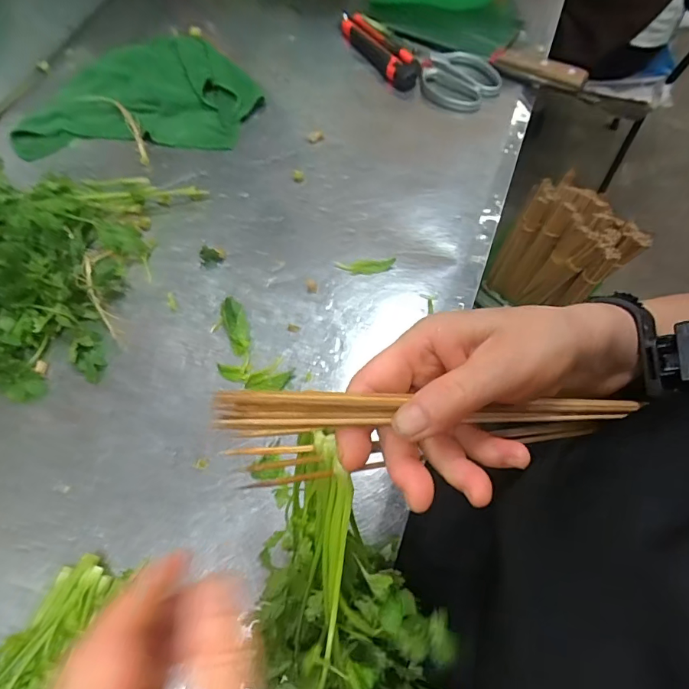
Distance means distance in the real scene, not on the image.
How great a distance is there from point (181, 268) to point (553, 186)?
0.730m

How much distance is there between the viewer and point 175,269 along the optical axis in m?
0.502

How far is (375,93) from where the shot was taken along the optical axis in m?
0.656

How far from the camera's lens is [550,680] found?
181 millimetres

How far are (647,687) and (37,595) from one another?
40.6cm

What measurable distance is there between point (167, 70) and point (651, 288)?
141.4 centimetres

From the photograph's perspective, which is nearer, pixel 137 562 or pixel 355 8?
pixel 137 562

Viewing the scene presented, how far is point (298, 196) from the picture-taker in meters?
0.557

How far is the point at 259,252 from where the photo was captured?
1.672ft

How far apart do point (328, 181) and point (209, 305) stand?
208 millimetres

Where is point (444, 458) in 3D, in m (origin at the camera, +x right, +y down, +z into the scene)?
(0.046, 0.052, 0.201)

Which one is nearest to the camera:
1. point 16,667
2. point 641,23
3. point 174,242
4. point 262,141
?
point 16,667

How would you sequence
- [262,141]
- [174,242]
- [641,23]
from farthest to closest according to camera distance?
[641,23] > [262,141] > [174,242]

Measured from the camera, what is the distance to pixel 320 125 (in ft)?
2.052

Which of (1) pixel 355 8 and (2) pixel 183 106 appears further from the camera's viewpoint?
(1) pixel 355 8

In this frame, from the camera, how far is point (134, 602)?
171mm

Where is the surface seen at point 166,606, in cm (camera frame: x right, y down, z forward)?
(-6.7, 10.0, 17.1)

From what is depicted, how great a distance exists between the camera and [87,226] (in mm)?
511

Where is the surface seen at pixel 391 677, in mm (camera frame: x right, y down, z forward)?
(33, 233, 297)

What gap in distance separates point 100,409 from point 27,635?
0.584ft

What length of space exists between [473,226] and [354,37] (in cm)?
36.7

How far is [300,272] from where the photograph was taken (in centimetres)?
49.1

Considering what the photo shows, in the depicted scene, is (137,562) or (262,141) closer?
(137,562)
